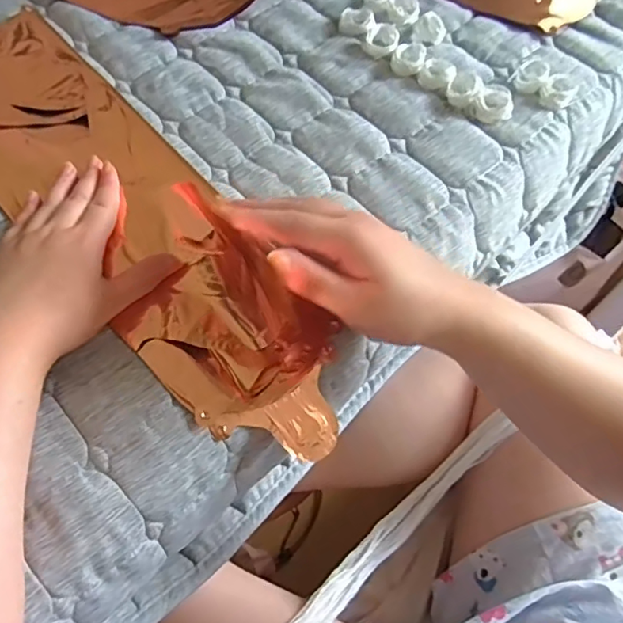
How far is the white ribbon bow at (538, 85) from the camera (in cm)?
47.4
